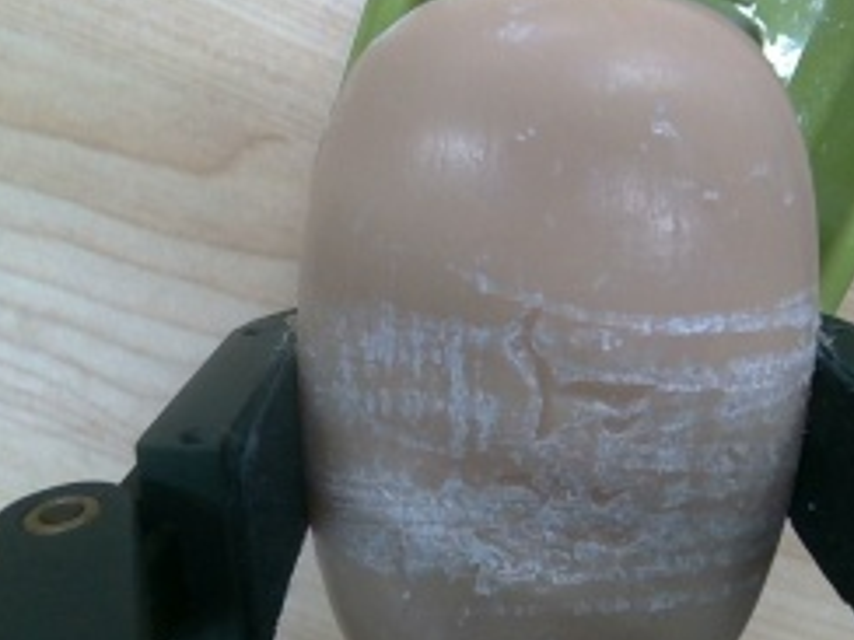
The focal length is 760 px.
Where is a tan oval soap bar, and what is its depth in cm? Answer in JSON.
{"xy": [554, 354], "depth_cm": 6.9}
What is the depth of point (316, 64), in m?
0.149
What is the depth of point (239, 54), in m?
0.149
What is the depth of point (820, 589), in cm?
19.2
